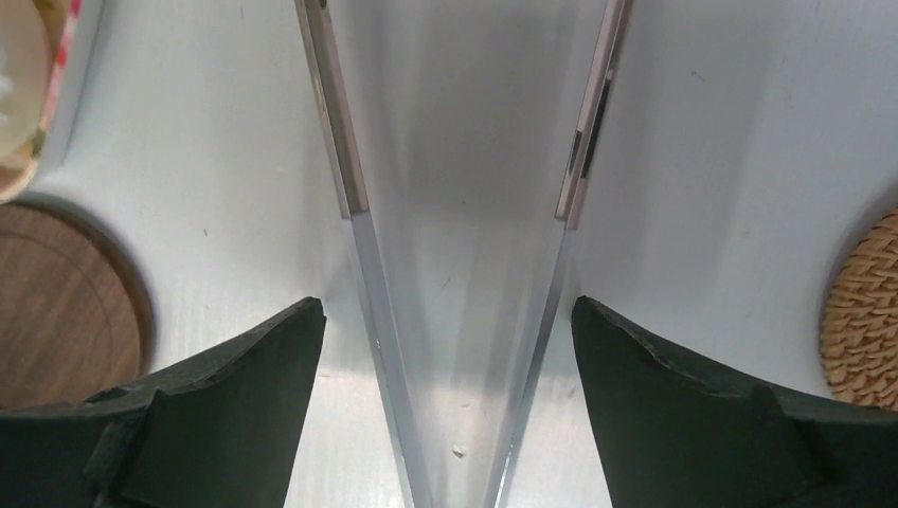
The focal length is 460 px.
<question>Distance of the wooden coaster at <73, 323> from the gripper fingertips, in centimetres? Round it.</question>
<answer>13 cm.</answer>
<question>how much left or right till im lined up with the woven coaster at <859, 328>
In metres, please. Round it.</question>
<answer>0.13 m to the right.</answer>
